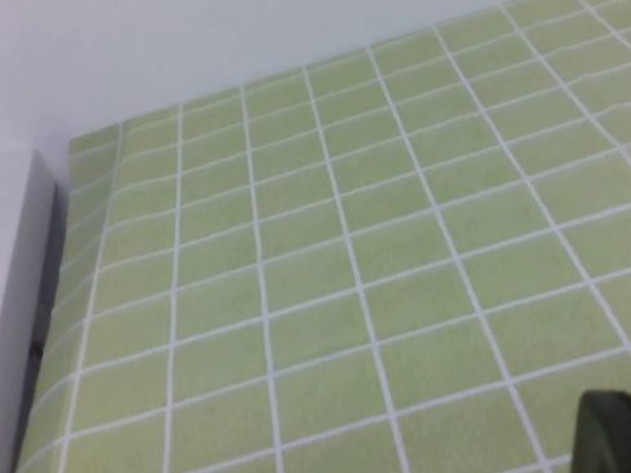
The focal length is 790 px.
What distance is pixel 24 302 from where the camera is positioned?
0.500 m

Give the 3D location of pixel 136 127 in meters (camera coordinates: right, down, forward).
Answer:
(-0.132, -0.080, 0.591)

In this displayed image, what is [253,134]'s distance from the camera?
537mm

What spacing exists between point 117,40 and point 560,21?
30.8 cm

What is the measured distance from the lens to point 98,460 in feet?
1.139

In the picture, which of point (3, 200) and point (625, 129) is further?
point (3, 200)

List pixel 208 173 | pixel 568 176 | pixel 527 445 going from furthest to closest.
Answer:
1. pixel 208 173
2. pixel 568 176
3. pixel 527 445

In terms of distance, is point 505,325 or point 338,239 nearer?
point 505,325

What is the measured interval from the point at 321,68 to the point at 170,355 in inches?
10.86

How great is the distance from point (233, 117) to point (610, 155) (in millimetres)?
264

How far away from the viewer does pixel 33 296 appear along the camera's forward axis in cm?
51.5

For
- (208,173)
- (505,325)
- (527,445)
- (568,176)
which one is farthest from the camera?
(208,173)

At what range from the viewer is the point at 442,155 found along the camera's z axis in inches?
17.88

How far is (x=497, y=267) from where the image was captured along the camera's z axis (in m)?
0.370

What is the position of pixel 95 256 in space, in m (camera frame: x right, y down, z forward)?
(-0.132, 0.012, 0.480)

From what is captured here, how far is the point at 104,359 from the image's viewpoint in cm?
40.0

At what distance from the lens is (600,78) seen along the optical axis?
18.47 inches

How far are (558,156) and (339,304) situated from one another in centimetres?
14.6

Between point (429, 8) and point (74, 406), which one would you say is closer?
point (74, 406)

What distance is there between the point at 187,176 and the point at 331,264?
0.154m

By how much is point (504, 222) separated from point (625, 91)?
0.126 metres

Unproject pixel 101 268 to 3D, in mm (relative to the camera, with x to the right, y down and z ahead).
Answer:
(-125, 19, 466)

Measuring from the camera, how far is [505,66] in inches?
20.13
